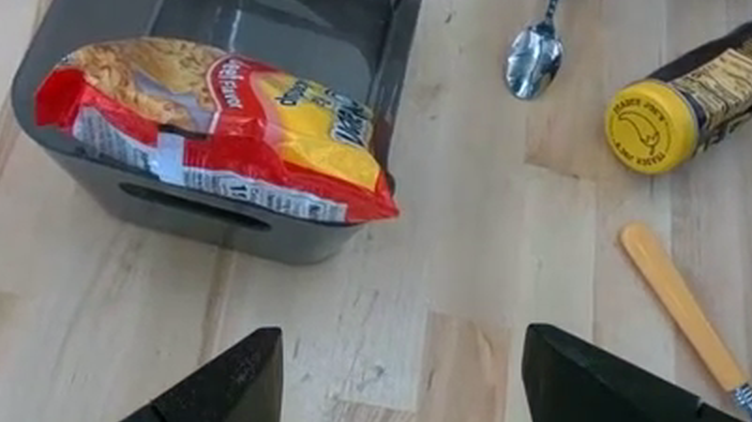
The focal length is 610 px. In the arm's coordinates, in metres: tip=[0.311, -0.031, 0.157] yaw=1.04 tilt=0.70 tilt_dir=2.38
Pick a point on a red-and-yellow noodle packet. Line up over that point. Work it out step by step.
Red-and-yellow noodle packet: at (214, 115)
Where the gripper would land: (301, 409)
Offset right in the picture ≈ -0.041 m
Offset up in the picture ≈ 0.082 m
Picture right, in the arm's axes = (cos(yaw), sin(yaw)) = (cos(1.04), sin(1.04)) = (0.506, 0.862)
Picture up, in the arm's axes = (-sin(yaw), cos(yaw)) = (-0.862, 0.506)
Move = offset right × picture right + offset up × picture up = -0.041 × (0.506, 0.862) + 0.082 × (-0.862, 0.506) = (-0.091, 0.006) m
New position = tip + move = (0.311, -0.031) + (-0.091, 0.006) = (0.220, -0.025) m
Distance to move = √((-0.091)² + 0.006²) = 0.091 m
Lined up to begin with (within 0.02 m)? 0.091 ≥ 0.02, so no
